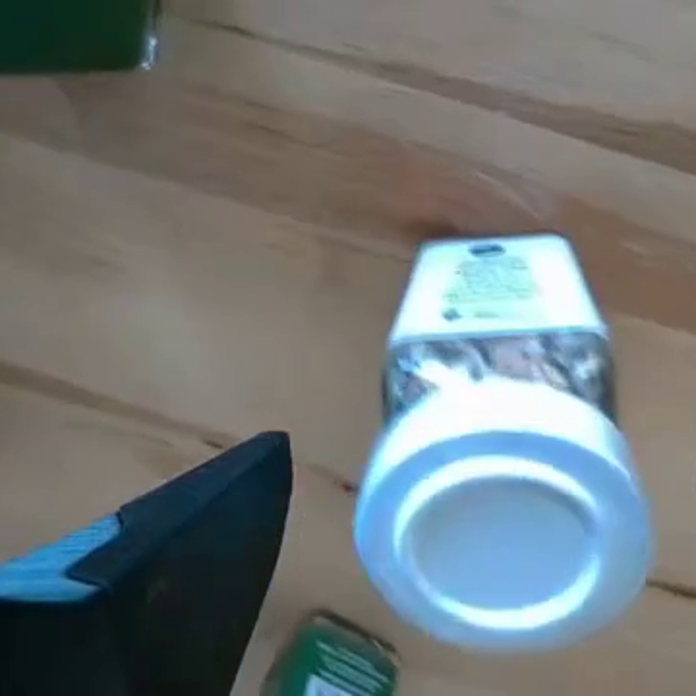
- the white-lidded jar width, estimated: 4 cm
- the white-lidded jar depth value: 9 cm
